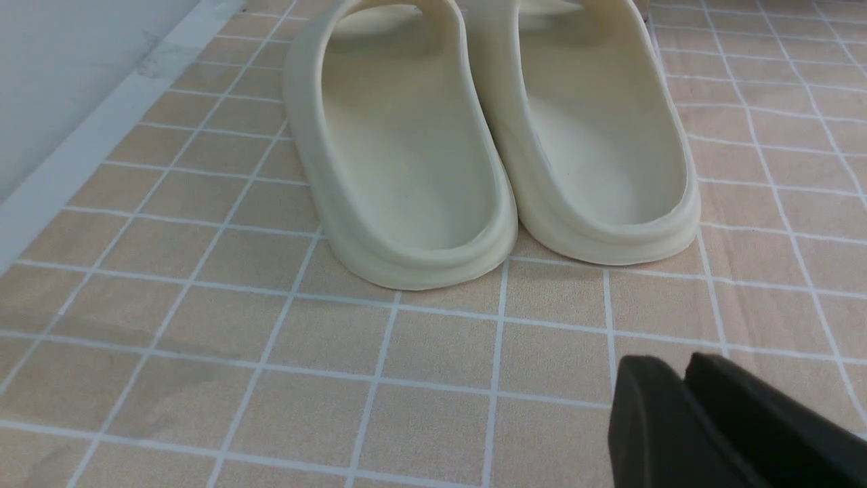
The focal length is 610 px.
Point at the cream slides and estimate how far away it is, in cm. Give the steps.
Location: (484, 137)
Endpoints: (300, 154), (672, 108)
Apparent size = sqrt((672 - 300)^2 + (154 - 108)^2) = 375 px
Actual size: about 19.9 cm
Depth = focal length * actual size / apparent size = 610 * 19.9 / 375 = 32.4 cm
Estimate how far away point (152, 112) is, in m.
0.392
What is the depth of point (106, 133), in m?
0.377
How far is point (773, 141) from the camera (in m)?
0.378
